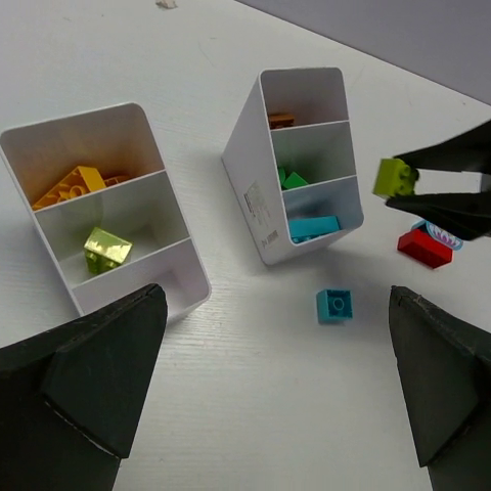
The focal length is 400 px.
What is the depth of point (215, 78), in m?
0.491
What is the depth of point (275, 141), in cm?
38.0
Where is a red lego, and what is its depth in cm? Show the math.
Position in the image: (416, 244)
Edge pixels: (402, 236), (449, 261)
Span in the image = sqrt((449 - 402)^2 + (261 - 236)^2) = 53 px
Actual span ≈ 6.7 cm
Distance from the camera = focal length * actual span / span in the image = 400 * 6.7 / 53 = 50.6 cm
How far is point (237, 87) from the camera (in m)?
0.501
